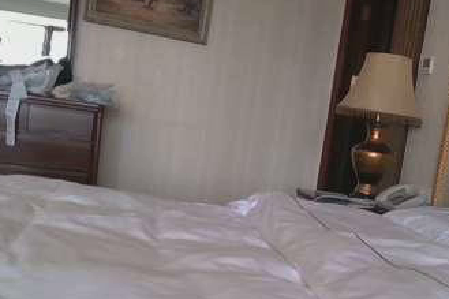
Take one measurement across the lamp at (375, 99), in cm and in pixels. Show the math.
Actual size ≈ 57.5 cm
Edge pixels: (369, 54), (385, 168)
Size in the image = √((385 − 369)² + (168 − 54)²) = 115 px
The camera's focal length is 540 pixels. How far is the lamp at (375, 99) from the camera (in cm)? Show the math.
Distance from the camera = focal length × actual size ÷ size in the image = 540 × 57.5 ÷ 115 = 270.0 cm
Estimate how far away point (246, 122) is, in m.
3.85
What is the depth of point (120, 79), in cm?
357.7
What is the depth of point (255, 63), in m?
3.80
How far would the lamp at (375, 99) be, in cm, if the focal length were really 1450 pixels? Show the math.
Distance from the camera = focal length × actual size ÷ size in the image = 1450 × 57.5 ÷ 115 = 725.0 cm
